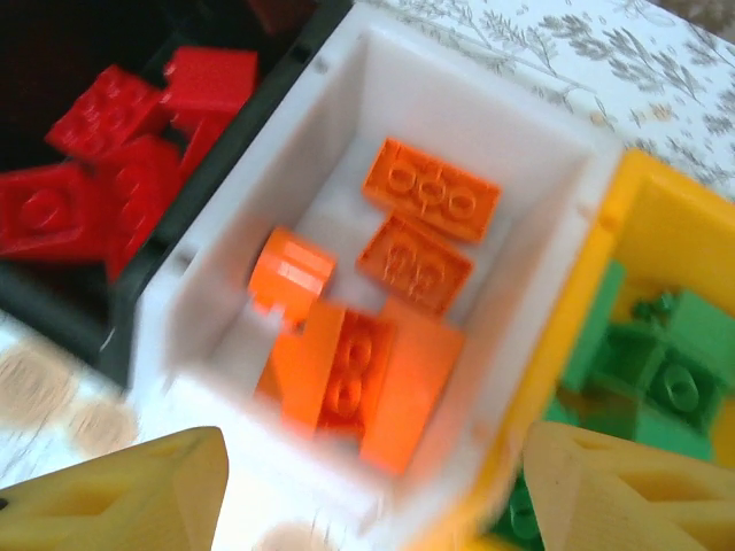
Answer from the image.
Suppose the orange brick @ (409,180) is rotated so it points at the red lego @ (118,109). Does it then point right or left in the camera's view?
left
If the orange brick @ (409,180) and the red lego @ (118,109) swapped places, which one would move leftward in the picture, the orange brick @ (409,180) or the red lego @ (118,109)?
the orange brick
